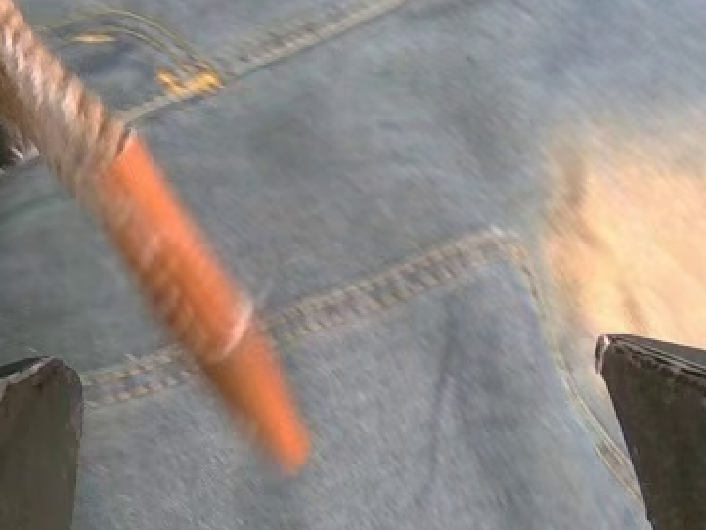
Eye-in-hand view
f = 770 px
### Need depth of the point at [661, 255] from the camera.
Around 0.275 meters

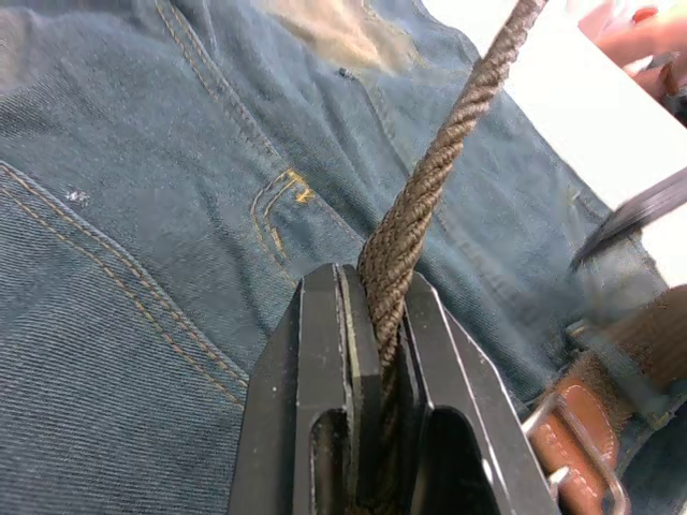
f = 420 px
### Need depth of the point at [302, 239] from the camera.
Around 0.178 meters

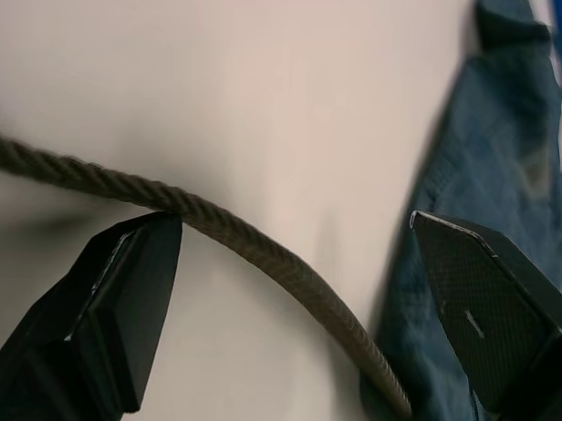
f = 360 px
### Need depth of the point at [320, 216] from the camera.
Around 0.144 meters

